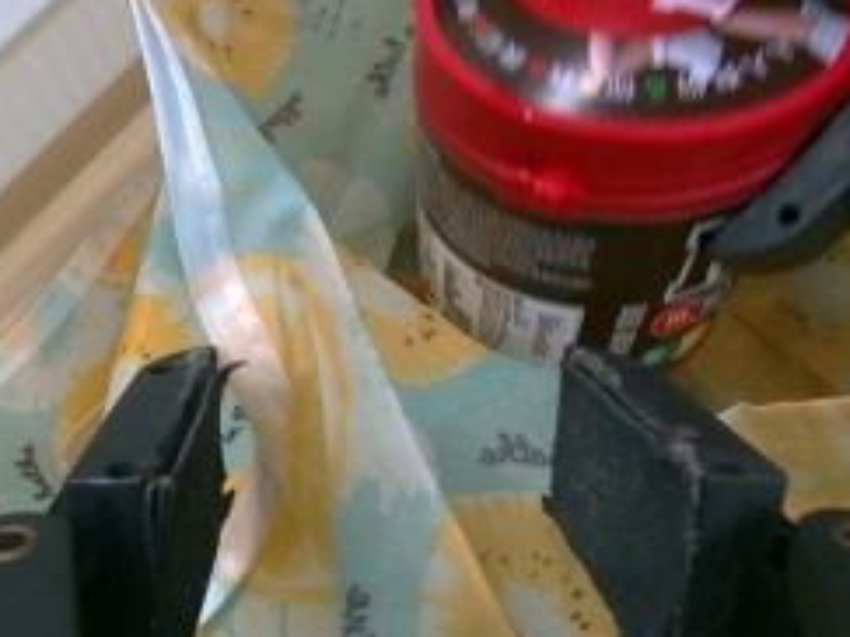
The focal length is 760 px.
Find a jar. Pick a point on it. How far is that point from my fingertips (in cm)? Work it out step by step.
Where the fingertips would meet: pixel (397, 400), depth ≈ 11.4 cm
Jar: pixel (589, 194), depth ≈ 11.2 cm
Ahead = object depth − fingertip depth = 11.2 − 11.4 = -0.2 cm
Right of the fingertips ≈ 2.8 cm
Down from the fingertips ≈ -3.0 cm
Distance = √(ahead² + right² + down²) = √((-0.2)² + 2.8² + (-3.0)²) = 4.1 cm
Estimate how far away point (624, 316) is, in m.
0.13
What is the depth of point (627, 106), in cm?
10.4
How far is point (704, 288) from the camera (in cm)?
13.1
